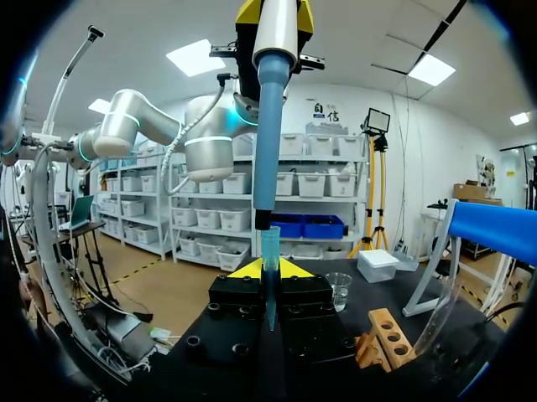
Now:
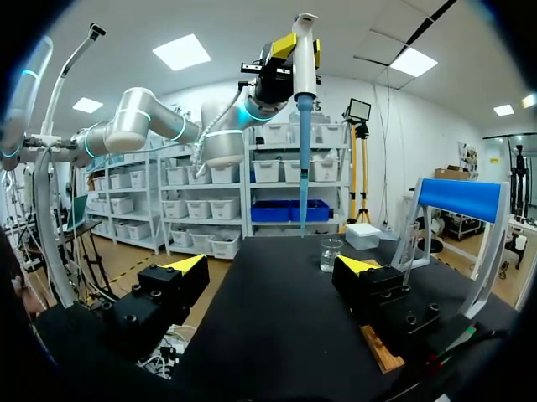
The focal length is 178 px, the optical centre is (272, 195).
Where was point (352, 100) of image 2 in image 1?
[371, 110]
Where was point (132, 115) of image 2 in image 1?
[119, 119]
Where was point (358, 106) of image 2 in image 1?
[377, 117]
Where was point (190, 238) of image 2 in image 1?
[197, 247]
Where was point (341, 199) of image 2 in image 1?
[356, 216]
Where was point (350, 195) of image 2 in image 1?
[366, 212]
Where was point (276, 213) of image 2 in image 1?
[287, 228]
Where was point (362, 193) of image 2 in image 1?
[379, 210]
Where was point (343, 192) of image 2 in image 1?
[359, 208]
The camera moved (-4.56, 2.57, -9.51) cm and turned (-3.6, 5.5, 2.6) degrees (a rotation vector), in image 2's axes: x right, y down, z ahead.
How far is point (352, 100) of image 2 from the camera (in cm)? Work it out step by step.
In image 1: (371, 110)
Lens distortion: too large to triangulate
Depth ≈ 145.5 cm
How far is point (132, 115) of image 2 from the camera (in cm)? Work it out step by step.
In image 1: (119, 119)
Lens distortion: too large to triangulate
Depth ≈ 32.6 cm
